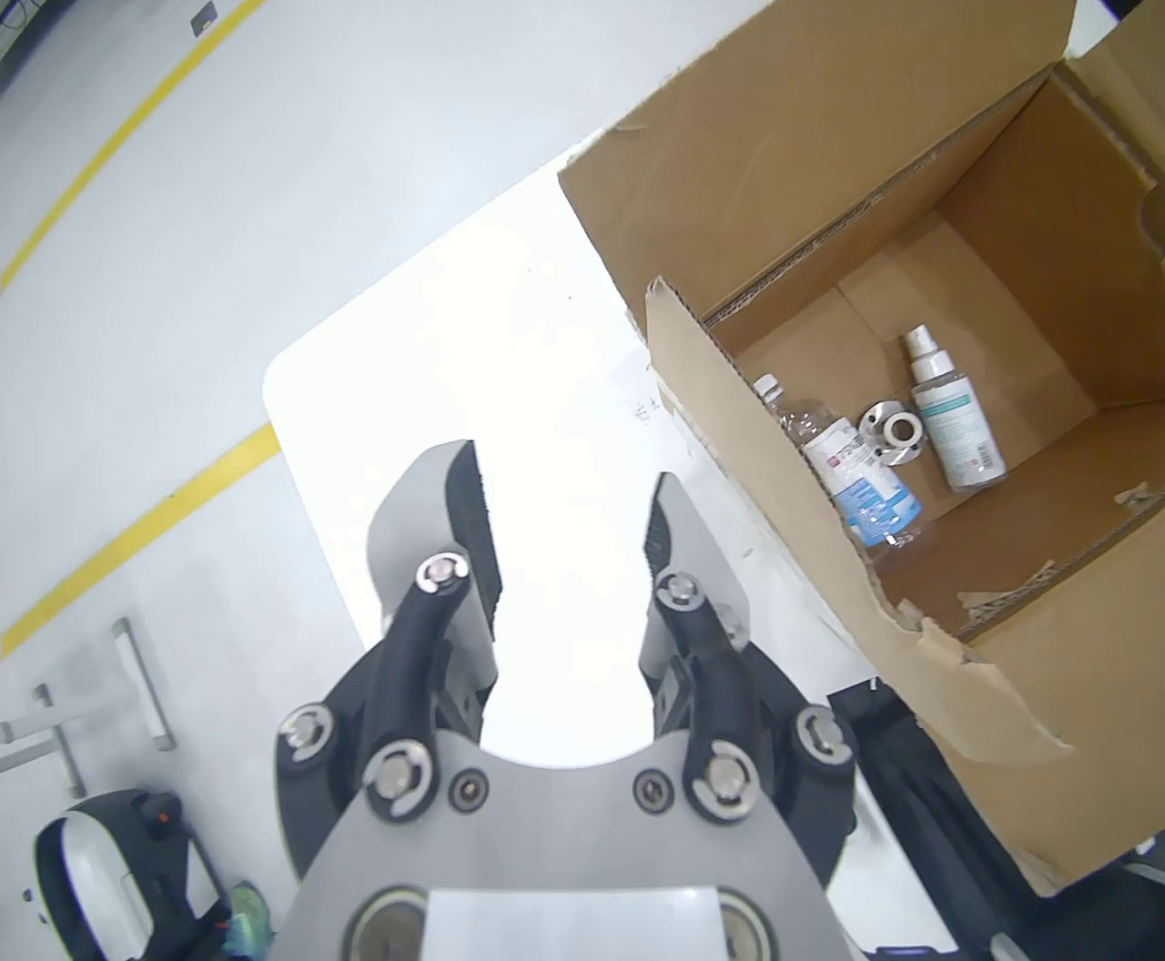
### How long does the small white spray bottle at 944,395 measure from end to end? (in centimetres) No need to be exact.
14 centimetres

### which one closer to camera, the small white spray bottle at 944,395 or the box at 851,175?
the box

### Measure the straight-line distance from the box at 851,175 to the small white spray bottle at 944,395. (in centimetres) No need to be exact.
20 centimetres

